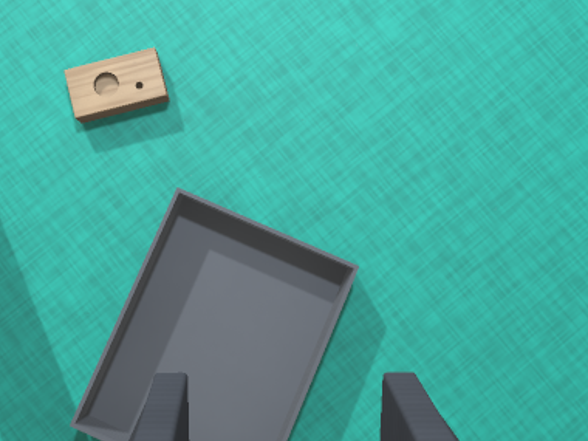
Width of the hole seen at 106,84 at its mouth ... 1.9 centimetres
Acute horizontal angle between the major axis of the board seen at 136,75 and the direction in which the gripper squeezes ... 15°
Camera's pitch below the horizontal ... 84°
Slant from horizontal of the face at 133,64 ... 0°
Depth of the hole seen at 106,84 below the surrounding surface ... 0.6 centimetres
